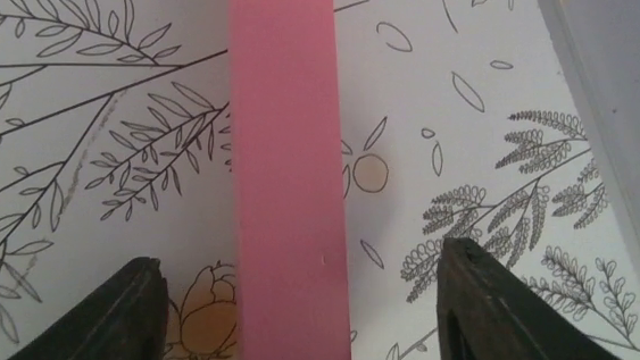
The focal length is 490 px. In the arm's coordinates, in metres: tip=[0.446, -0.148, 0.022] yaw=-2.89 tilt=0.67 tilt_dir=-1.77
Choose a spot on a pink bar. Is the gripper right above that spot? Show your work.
Pink bar: pixel (294, 299)
Where the gripper would land: (281, 284)
Gap right in the picture ~ -0.004 m
Gap up in the picture ~ 0.001 m
Picture right, in the arm's axes = (cos(yaw), sin(yaw)) = (cos(-2.89), sin(-2.89)) = (-0.969, -0.249)
Picture up, in the arm's axes = (-sin(yaw), cos(yaw)) = (0.249, -0.969)
Move = gap right * picture right + gap up * picture up = -0.004 * (-0.969, -0.249) + 0.001 * (0.249, -0.969) = (0.004, 0.000) m
Target = tip + move = (0.446, -0.148) + (0.004, 0.000) = (0.450, -0.148) m
Distance to move = sqrt(0.004**2 + 0.000**2) = 0.004 m
Lined up (within 0.02 m)? 0.004 < 0.02, so yes
